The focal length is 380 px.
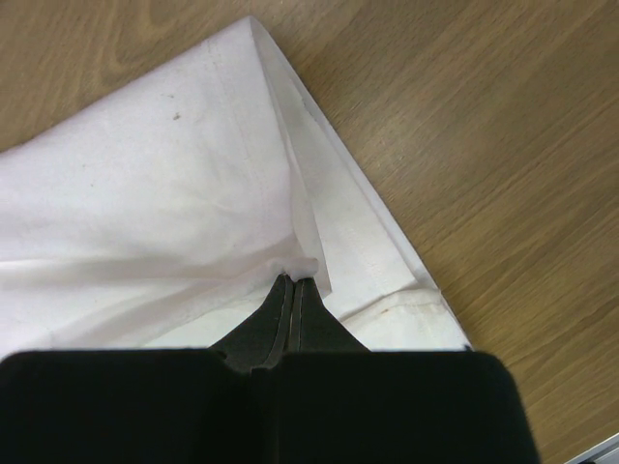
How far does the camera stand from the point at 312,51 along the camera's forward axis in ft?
0.536

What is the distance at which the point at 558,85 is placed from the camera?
0.578 ft

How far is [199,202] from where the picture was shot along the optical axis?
190mm

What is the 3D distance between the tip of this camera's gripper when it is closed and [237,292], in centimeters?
7.3

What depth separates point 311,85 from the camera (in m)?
0.169

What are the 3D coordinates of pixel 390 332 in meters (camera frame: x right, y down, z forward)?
(0.046, 0.058, 0.225)

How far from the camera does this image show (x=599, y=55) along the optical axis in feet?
0.565

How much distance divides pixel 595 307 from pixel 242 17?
0.846ft

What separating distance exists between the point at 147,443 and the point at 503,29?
19.8cm

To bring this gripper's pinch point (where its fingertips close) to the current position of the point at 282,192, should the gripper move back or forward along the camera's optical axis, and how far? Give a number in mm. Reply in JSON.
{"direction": "forward", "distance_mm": 41}

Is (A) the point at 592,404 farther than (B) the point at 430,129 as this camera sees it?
Yes

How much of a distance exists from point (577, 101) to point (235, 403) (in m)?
0.209

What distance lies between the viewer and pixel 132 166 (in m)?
0.180

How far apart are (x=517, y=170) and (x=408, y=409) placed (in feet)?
0.638

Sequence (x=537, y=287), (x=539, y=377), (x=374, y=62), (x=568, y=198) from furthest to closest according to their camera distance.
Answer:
1. (x=539, y=377)
2. (x=537, y=287)
3. (x=568, y=198)
4. (x=374, y=62)

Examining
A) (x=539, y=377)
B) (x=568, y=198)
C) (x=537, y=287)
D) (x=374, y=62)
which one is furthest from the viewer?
(x=539, y=377)

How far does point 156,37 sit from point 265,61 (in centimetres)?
4.6

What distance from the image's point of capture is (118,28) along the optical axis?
15.4 cm

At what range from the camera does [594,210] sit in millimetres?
205

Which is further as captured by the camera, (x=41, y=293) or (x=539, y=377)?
(x=539, y=377)

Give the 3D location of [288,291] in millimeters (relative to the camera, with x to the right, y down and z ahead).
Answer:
(-8, 19, 126)

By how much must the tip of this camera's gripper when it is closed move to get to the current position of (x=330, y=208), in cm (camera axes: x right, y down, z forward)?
(1.5, -3.3, 4.5)

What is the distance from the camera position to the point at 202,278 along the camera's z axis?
207 mm

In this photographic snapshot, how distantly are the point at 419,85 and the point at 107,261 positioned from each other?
0.179m

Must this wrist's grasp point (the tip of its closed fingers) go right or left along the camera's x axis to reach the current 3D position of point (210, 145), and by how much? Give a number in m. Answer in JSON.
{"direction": "left", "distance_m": 0.042}

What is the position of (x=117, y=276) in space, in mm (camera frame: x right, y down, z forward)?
(-105, 23, 204)

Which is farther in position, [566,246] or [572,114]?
[566,246]
